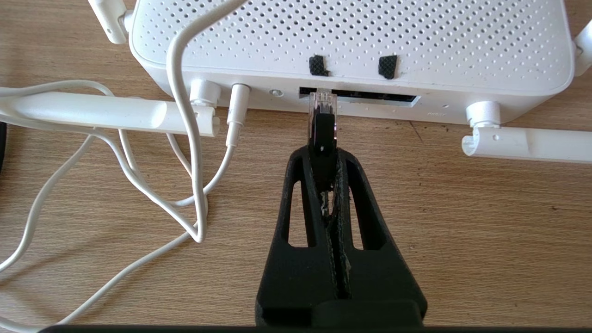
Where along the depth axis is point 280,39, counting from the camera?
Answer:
It's roughly 6 in from the lens.
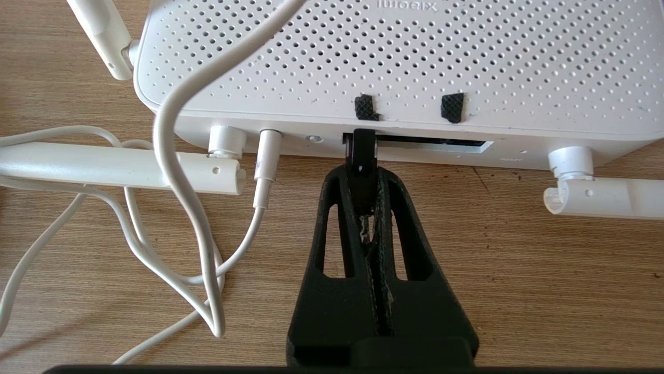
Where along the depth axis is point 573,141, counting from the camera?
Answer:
It's roughly 5 in from the lens.
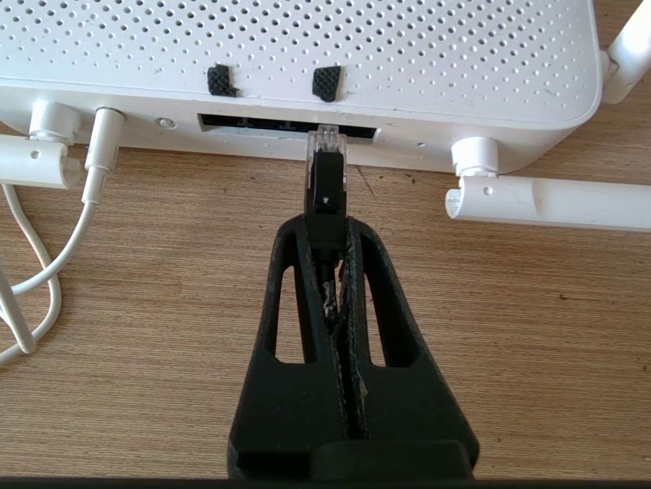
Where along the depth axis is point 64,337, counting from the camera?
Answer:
It's roughly 6 in from the lens.
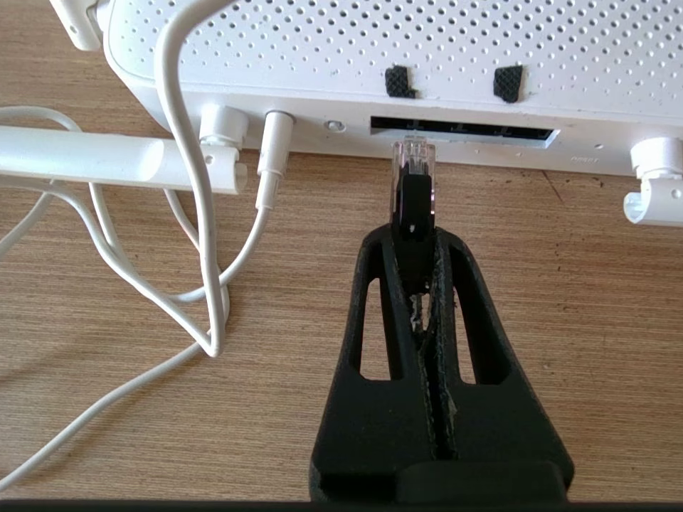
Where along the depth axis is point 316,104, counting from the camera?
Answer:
It's roughly 6 in from the lens.
